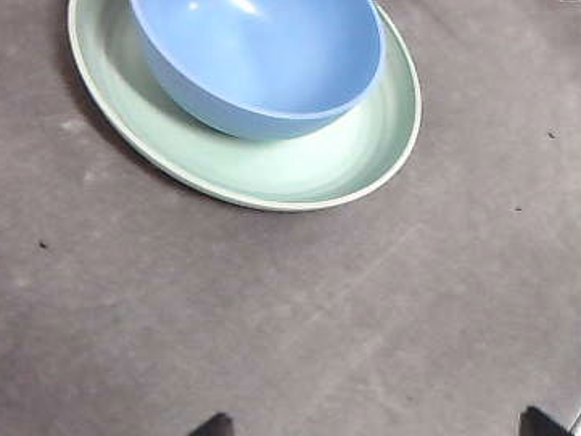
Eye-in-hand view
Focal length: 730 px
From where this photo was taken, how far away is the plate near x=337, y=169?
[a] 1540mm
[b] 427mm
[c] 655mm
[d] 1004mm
[b]
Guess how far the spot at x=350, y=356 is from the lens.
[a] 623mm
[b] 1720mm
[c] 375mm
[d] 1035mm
[c]
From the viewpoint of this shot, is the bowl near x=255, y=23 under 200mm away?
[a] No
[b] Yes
[a]
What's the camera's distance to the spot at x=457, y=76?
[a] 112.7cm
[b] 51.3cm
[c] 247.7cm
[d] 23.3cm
[b]
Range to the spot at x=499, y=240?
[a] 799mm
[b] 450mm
[b]
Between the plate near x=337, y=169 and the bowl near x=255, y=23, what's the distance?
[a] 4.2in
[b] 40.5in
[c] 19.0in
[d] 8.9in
[a]
